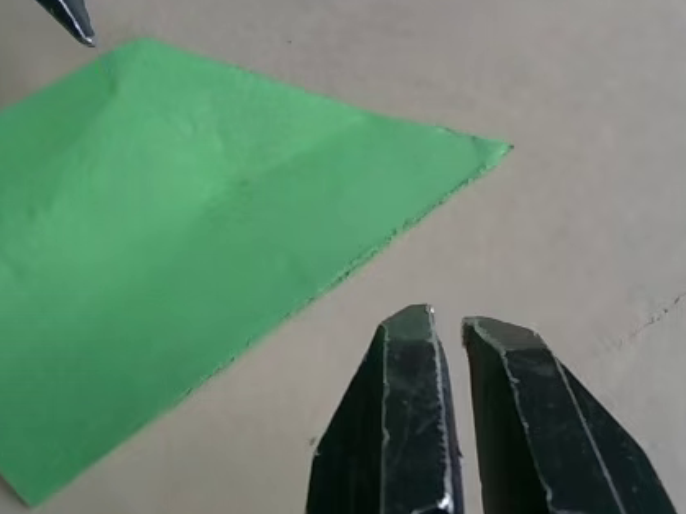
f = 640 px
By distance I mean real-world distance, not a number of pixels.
Please compute the straight-line distance between pixel column 63, row 100 and pixel column 311, row 146.
7.8 cm.

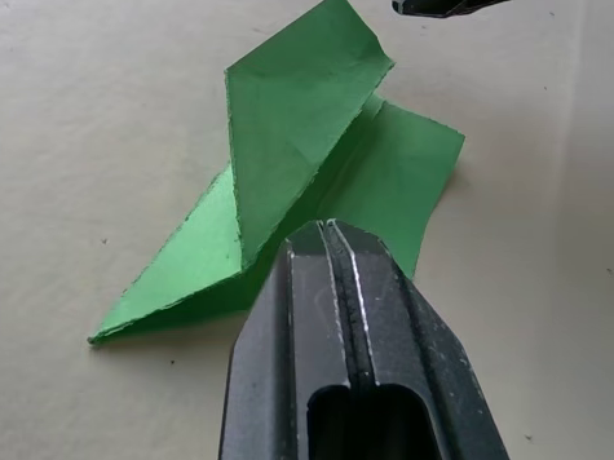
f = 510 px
Please compute the straight-line distance between pixel column 146, row 423 and pixel column 115, row 372.
1.5 cm.

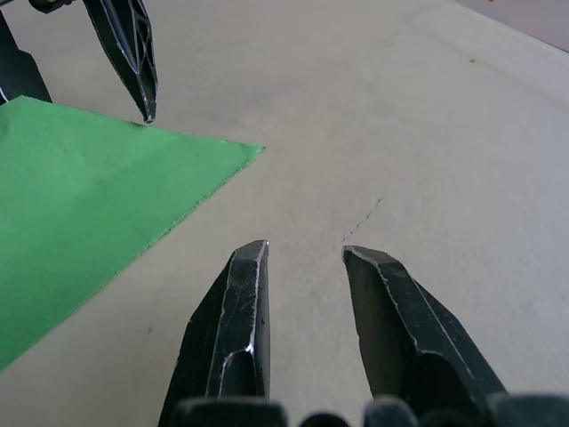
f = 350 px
Please compute the straight-line distance between pixel column 141, row 288 and pixel column 305, row 158.
8.8 cm.

